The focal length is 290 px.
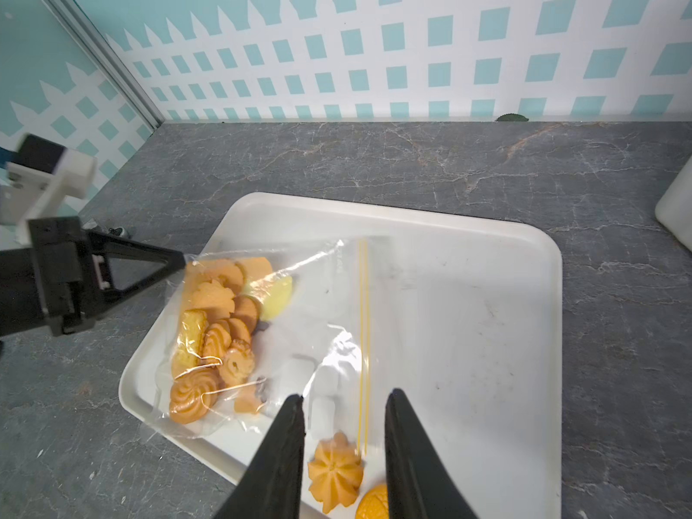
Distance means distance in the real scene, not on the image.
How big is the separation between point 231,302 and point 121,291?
9.0 centimetres

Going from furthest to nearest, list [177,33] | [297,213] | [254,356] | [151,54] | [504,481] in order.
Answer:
[151,54] > [177,33] > [297,213] > [254,356] > [504,481]

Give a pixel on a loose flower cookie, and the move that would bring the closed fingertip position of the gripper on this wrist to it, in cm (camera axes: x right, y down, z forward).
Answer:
[334,472], offset (-0.7, 9.7, 12.0)

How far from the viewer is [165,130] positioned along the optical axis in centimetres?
61.9

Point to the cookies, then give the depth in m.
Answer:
(215, 323), 0.278 m

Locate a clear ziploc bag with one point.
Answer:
(314, 305)

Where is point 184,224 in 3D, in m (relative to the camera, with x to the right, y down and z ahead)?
(-0.243, -0.050, 0.433)

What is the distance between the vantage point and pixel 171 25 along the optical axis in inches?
19.37

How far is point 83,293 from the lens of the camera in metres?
0.219

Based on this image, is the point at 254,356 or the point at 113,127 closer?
the point at 254,356

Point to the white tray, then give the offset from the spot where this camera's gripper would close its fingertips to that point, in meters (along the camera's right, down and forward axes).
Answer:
(472, 314), offset (0.113, -0.003, 0.165)

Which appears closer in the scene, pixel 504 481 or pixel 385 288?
pixel 504 481

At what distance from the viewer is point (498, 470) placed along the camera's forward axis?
0.204 meters

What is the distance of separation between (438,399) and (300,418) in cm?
17.4

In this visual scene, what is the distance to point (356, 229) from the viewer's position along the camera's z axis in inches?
13.51

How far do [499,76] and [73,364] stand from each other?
24.99 inches

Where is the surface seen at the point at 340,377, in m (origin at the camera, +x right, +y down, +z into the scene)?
(-0.006, 0.097, 0.260)

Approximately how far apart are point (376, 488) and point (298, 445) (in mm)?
155

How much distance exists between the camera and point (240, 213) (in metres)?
0.406

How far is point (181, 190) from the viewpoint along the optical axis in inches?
18.96

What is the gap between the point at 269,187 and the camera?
43.0 centimetres
